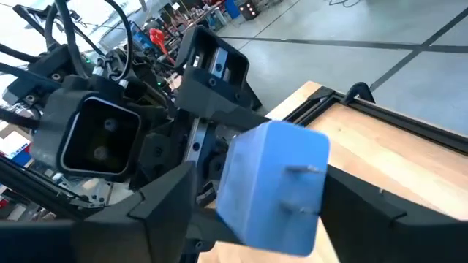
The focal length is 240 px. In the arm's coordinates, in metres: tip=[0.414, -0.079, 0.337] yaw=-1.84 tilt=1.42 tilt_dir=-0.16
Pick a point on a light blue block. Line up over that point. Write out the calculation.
Light blue block: pixel (268, 201)
Where the gripper would land: (255, 170)
Gap right in the picture ~ 0.006 m
Gap up in the picture ~ -0.026 m
Picture right, in the arm's axes = (cos(yaw), sin(yaw)) = (cos(-1.84), sin(-1.84)) = (-0.266, -0.964)
Picture up, in the arm's axes = (-sin(yaw), cos(yaw)) = (0.964, -0.266)
Move = gap right * picture right + gap up * picture up = 0.006 * (-0.266, -0.964) + (-0.026) * (0.964, -0.266) = (-0.027, 0.001) m
Goal = tip + move = (0.414, -0.079) + (-0.027, 0.001) = (0.387, -0.078) m
Length of the move = sqrt((-0.027)**2 + 0.001**2) = 0.027 m
Lined up before moving (within 0.02 m)? 0.027 >= 0.02, so no
